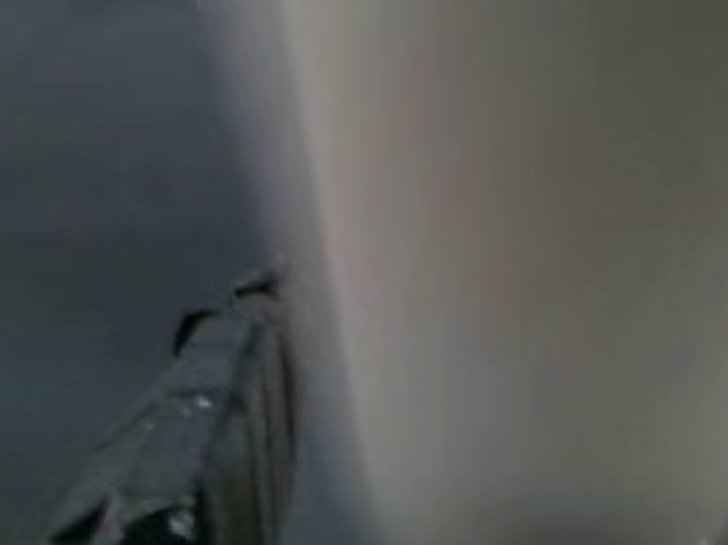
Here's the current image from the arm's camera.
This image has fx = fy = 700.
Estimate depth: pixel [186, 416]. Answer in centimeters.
7.1 centimeters

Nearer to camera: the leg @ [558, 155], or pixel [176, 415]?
the leg @ [558, 155]

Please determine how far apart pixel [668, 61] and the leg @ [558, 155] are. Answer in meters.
0.013 meters

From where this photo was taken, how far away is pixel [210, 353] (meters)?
0.080 meters

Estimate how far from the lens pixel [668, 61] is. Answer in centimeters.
3.9 centimeters

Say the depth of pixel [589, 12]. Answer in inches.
1.4 inches

